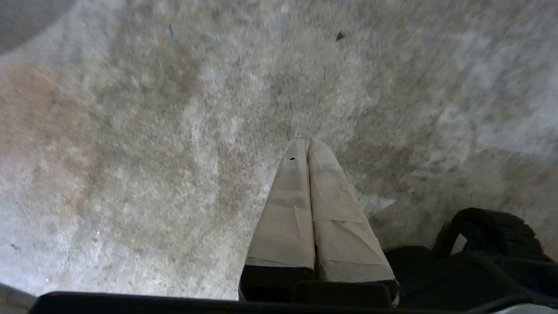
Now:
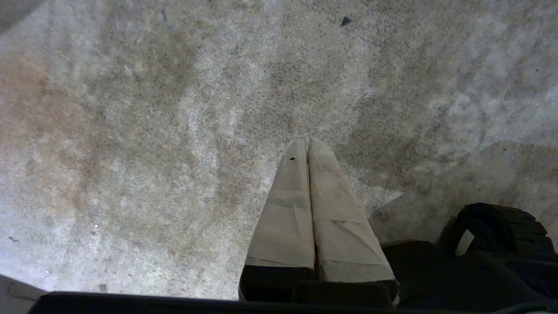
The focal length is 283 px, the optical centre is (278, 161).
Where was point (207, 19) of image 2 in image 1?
[211, 34]
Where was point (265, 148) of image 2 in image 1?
[265, 155]
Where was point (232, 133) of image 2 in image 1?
[233, 141]
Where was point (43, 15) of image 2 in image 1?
[58, 30]
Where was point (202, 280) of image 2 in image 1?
[201, 287]
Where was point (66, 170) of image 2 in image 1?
[71, 177]
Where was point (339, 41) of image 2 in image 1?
[335, 55]
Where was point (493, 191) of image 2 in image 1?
[484, 197]
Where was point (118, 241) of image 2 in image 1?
[120, 248]
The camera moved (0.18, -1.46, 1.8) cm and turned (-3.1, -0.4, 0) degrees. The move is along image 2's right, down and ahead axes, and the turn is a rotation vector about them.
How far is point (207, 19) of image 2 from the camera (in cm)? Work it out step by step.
In image 1: (211, 34)
Lens distortion: small
Without the rotation = (211, 34) rotated by (3.1, 0.4, 0) degrees = (211, 15)
Shift in x = 211 − 207 = 4 px, too small to triangulate
Depth ≈ 39.2 cm
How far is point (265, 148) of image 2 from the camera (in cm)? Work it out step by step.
In image 1: (265, 155)
Lens distortion: small
Without the rotation = (265, 155) rotated by (3.1, 0.4, 0) degrees = (267, 140)
Shift in y = 140 − 148 = -8 px, too small to triangulate
Depth ≈ 45.6 cm
